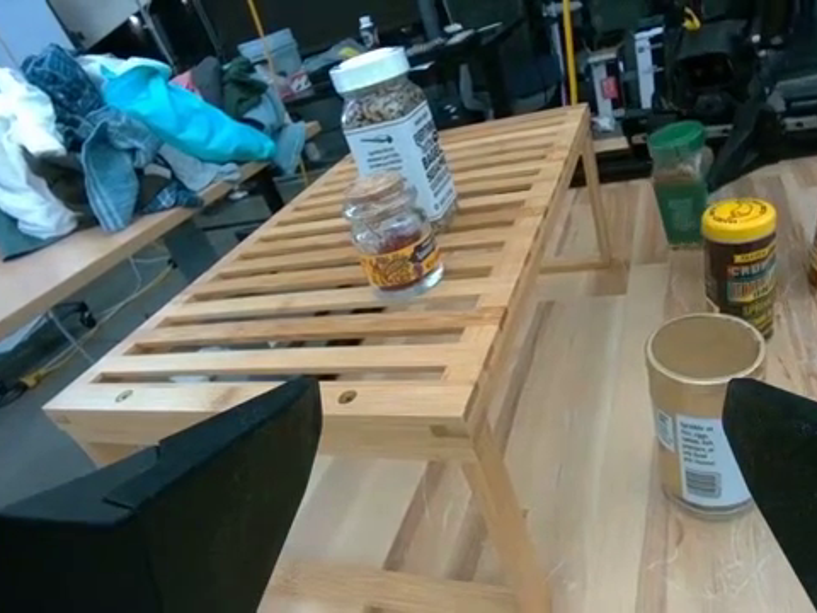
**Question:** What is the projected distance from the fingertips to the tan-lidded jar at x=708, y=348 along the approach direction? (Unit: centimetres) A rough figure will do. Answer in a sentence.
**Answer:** Depth-wise, along the approach, the tan-lidded jar at x=708, y=348 lies in front of the fingers by 19 centimetres.

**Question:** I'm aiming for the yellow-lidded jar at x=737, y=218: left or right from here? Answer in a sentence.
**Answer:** To reach the yellow-lidded jar at x=737, y=218, the hand has to go right.

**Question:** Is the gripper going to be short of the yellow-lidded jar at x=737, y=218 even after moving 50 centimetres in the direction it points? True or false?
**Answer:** false

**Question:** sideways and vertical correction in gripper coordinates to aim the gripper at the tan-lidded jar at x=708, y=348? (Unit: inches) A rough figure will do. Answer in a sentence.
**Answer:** The sideways and vertical offset from the gripper's axis to the tan-lidded jar at x=708, y=348 is 5 inches to the right and 3 inches down.

